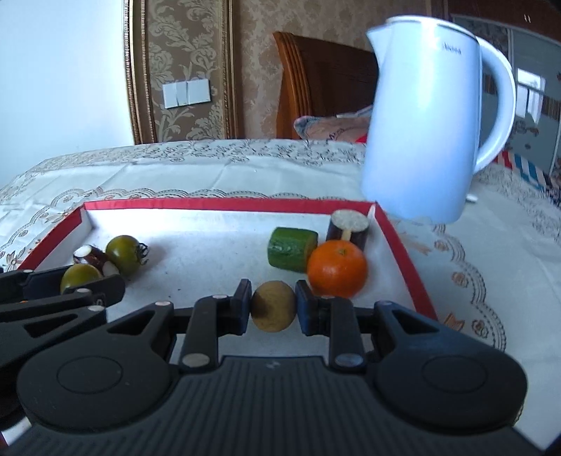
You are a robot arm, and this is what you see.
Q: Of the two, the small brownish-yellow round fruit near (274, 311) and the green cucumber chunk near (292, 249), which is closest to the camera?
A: small brownish-yellow round fruit
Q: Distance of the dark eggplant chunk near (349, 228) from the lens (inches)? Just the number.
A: 7.7
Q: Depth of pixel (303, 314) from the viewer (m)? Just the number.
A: 0.102
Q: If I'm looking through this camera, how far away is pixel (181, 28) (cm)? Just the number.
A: 71.3
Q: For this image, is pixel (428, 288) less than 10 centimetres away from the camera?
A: No
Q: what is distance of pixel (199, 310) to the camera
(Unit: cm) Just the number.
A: 8.3
